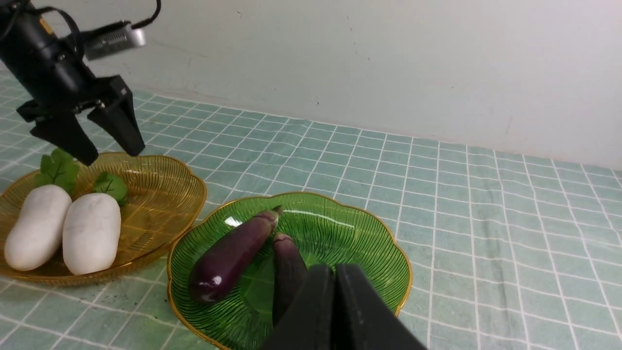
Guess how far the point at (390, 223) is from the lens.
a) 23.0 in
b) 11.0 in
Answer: a) 23.0 in
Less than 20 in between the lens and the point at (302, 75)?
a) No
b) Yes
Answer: a) No
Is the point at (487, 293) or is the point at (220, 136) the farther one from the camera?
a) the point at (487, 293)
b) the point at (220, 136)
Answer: b) the point at (220, 136)
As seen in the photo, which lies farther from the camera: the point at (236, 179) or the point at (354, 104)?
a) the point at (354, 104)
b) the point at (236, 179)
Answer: a) the point at (354, 104)
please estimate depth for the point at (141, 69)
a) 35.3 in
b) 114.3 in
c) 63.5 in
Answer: a) 35.3 in
